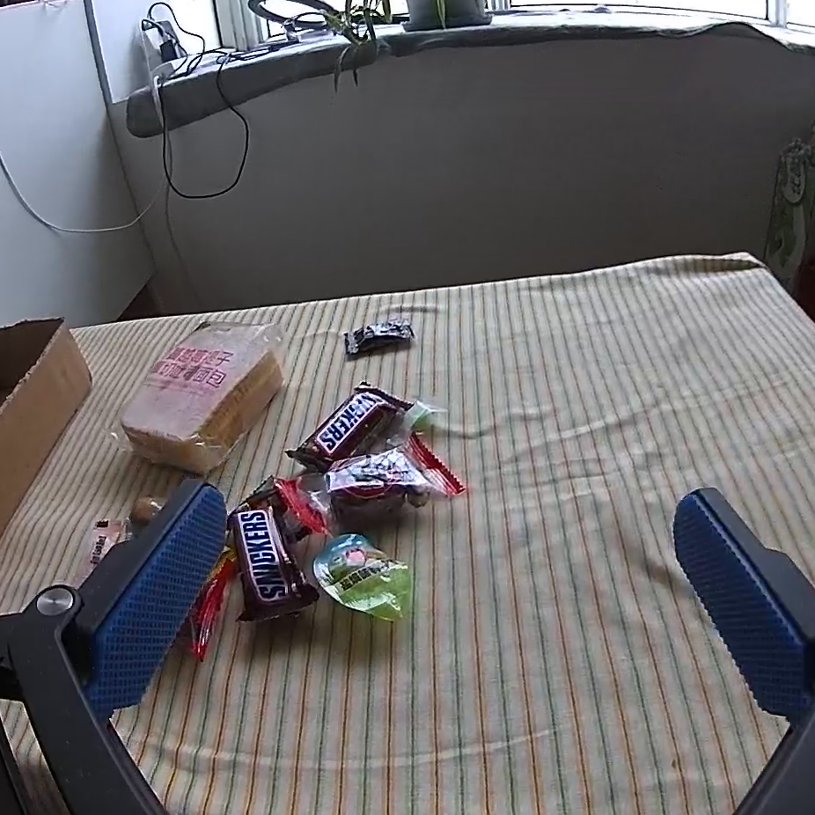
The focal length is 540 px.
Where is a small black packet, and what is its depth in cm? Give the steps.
Position in the image: (383, 335)
Opposite edges: (344, 343), (413, 330)
Apparent size = √((413 − 344)² + (343 − 330)²) = 70 px
Real size ≈ 5.4 cm
Distance from the camera = focal length × real size / apparent size = 540 × 5.4 / 70 = 41.7 cm
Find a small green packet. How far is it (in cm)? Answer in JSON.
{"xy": [365, 571], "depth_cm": 22.8}
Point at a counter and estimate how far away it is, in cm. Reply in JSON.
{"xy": [619, 394], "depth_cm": 33.5}
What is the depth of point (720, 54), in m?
0.684
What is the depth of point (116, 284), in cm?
76.8
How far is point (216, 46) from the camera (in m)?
1.254
